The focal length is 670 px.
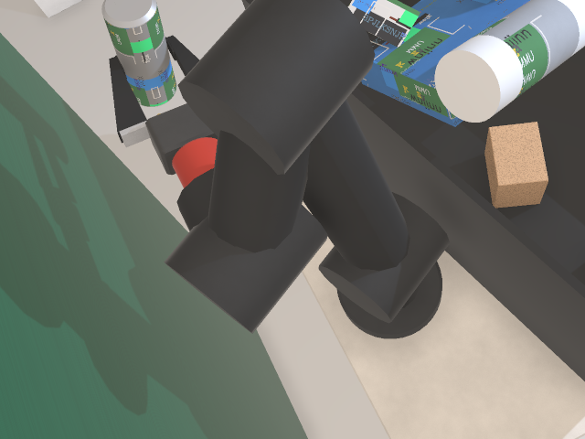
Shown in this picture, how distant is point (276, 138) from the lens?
0.46m

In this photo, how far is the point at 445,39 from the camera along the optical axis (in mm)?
819

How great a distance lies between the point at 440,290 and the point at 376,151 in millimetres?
188

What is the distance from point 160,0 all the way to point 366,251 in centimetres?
182.1

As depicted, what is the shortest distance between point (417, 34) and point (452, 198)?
26.0 cm

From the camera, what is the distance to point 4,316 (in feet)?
1.52

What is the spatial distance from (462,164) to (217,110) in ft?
1.71

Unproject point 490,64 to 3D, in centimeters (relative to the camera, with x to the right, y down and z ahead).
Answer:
(18.5, -14.5, 62.2)

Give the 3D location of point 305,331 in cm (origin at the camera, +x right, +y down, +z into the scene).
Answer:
(3.4, 28.8, 171.9)

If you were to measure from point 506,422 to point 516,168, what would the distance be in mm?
303

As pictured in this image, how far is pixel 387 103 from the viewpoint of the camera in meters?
0.96

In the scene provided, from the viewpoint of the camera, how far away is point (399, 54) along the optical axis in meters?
0.83

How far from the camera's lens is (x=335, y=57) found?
46.6 cm

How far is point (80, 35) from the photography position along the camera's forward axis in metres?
2.24

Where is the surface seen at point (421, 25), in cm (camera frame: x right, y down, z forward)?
(16.8, -25.2, 86.2)

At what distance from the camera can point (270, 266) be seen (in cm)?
56.1

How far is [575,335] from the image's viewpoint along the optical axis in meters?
0.69

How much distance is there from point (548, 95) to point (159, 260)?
2.040ft
